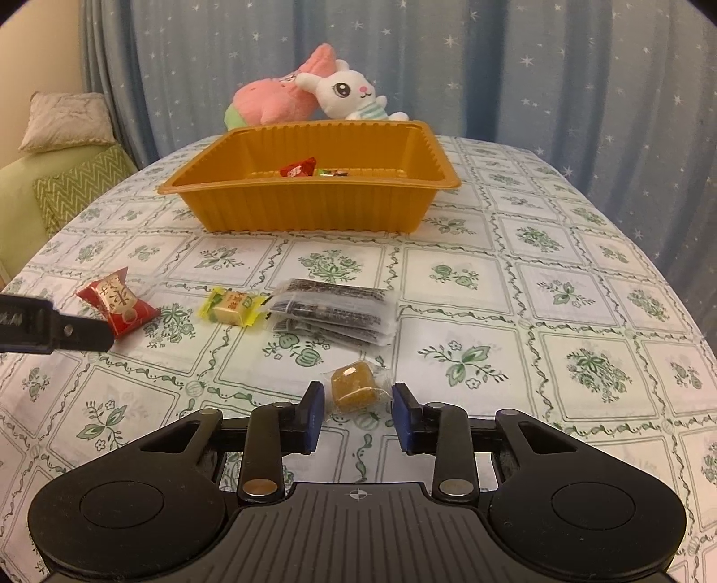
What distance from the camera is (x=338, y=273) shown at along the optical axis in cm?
26.0

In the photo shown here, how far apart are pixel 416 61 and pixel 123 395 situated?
811mm

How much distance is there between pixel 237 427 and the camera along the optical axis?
8.5 cm

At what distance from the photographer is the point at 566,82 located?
0.52 metres

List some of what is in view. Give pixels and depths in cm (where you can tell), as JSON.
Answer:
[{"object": "tablecloth", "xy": [538, 287], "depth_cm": 24.8}, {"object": "yellow wrapped candy", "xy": [233, 307], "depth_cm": 21.3}, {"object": "pink plush", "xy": [278, 101], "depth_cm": 43.6}, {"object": "red packet", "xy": [298, 168], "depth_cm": 34.9}, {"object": "clear-wrapped caramel cube", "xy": [353, 387]}, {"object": "blue starred curtain", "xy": [538, 67], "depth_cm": 52.3}]

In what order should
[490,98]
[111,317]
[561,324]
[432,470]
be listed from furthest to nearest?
[490,98] > [561,324] > [111,317] > [432,470]

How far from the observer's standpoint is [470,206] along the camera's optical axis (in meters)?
0.36

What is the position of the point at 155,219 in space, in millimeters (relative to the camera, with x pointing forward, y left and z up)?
(354, 253, 114)

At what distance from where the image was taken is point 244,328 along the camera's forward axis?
21.5 centimetres

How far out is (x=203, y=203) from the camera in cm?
28.0

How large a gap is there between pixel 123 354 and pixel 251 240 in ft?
0.53

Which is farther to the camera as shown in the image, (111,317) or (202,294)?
(202,294)

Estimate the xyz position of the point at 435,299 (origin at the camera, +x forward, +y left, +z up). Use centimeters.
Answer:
(23.6, -5.5, 0.8)

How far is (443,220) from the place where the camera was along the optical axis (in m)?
0.33

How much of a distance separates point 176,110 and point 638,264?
1407 mm

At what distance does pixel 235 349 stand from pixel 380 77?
0.79 meters

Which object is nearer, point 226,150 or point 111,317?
point 111,317

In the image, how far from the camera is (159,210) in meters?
0.37
